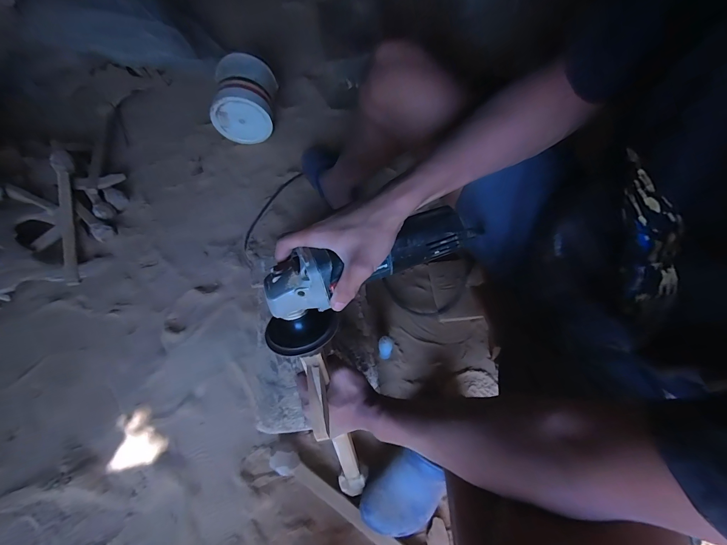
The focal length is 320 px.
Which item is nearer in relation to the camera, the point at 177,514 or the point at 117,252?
the point at 177,514

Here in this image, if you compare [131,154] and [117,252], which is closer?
[117,252]

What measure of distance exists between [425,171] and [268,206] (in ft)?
2.369

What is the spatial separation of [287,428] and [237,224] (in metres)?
0.650

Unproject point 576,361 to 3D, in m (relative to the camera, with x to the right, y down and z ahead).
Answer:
(0.251, 0.104, 0.381)

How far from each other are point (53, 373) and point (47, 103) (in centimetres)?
86.6

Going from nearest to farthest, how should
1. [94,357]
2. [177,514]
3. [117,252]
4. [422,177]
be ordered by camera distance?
1. [422,177]
2. [177,514]
3. [94,357]
4. [117,252]

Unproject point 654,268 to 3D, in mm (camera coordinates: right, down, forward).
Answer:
(220, -3, 245)

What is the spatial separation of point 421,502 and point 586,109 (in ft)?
2.011

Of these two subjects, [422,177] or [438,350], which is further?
[438,350]

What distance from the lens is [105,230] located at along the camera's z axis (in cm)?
89.3

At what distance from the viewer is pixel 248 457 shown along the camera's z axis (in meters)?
0.659

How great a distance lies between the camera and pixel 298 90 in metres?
1.160

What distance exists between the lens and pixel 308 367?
1.291 ft

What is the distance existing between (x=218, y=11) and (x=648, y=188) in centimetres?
172.2

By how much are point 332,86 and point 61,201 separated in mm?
842

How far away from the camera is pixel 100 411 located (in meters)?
0.713

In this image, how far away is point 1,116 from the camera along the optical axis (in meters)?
0.979

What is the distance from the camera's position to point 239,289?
0.829 m

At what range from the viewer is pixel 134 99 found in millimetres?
1088

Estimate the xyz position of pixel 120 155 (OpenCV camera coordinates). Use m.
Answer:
(-0.767, -0.371, 1.025)

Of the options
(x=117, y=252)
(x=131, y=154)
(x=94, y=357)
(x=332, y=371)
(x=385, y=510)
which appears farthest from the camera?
(x=131, y=154)

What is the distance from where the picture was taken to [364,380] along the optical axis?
42.9 cm
